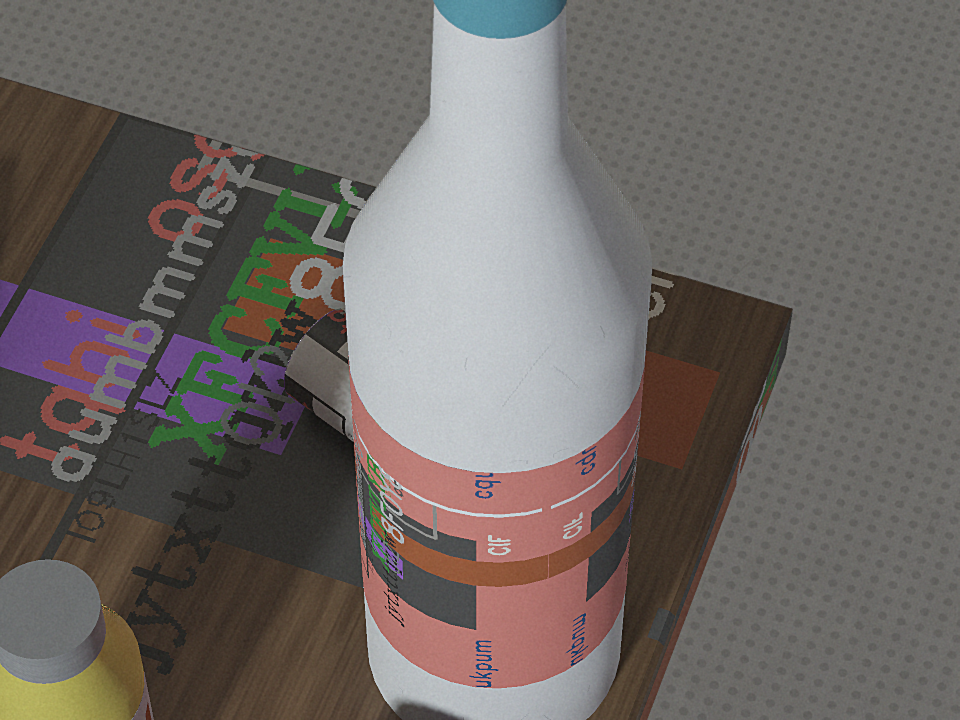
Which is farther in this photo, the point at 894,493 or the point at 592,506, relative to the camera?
the point at 894,493

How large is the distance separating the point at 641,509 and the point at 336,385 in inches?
4.01

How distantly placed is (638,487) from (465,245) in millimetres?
240

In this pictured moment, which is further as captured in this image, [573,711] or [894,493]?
[894,493]

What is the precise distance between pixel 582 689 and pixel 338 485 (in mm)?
114

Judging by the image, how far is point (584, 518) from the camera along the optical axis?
2.360 feet

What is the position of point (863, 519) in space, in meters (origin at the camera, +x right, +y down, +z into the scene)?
(0.217, 0.090, 1.572)

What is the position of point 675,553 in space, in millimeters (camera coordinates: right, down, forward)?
(60, 59, 850)

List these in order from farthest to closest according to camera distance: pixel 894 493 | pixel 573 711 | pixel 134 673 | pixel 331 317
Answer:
1. pixel 894 493
2. pixel 331 317
3. pixel 573 711
4. pixel 134 673

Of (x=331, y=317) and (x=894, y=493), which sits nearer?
(x=331, y=317)

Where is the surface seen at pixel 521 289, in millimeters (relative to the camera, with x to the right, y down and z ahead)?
(10, -16, 645)

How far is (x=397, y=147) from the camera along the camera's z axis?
68.17 inches

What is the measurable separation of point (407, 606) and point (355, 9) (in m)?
1.08

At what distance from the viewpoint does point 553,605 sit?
747 mm

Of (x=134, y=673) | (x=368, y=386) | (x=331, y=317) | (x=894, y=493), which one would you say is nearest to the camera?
(x=368, y=386)

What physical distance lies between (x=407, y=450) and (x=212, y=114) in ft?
3.54

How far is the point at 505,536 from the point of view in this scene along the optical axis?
2.336ft

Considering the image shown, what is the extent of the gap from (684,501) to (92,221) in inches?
8.75

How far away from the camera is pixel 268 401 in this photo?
34.76 inches

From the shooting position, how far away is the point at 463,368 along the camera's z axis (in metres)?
0.66

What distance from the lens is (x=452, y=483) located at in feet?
2.28

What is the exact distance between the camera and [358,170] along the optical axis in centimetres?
172.1

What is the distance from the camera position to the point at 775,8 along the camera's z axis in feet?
5.91
